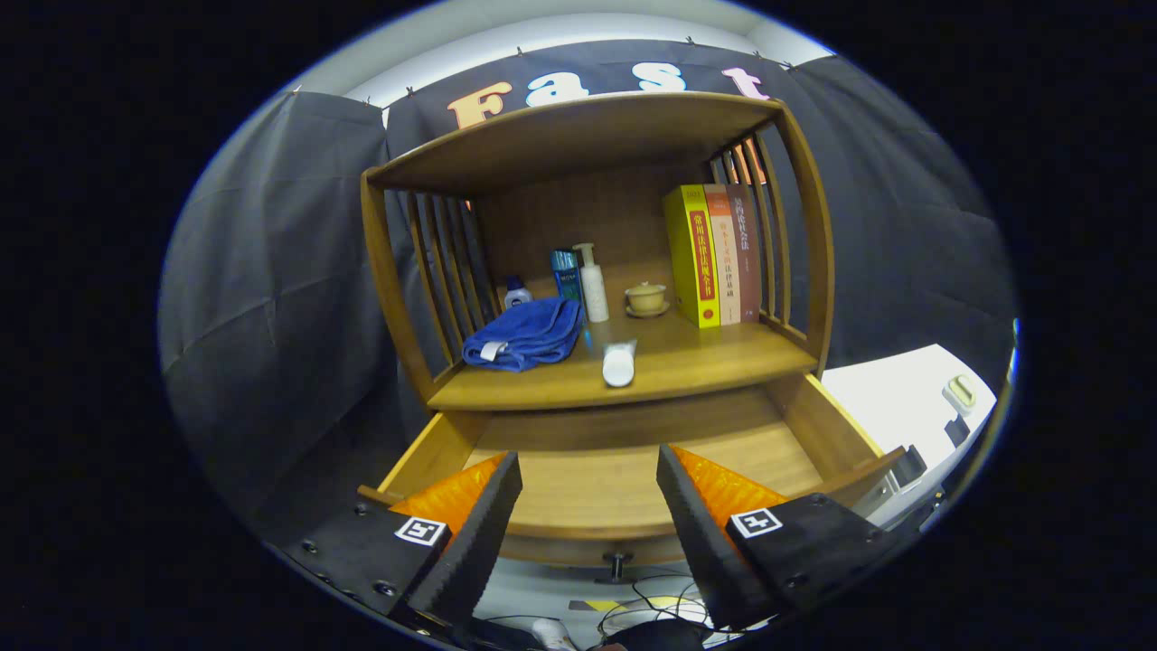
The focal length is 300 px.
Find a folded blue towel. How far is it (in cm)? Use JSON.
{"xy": [524, 334], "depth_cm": 44.6}
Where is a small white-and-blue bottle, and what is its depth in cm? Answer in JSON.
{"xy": [517, 291], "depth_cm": 62.4}
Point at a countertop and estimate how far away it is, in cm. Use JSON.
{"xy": [705, 362], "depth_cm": 36.9}
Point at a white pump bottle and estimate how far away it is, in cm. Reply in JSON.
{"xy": [593, 283], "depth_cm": 59.9}
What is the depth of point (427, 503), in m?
0.08
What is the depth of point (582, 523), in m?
0.28
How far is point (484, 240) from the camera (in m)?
0.63
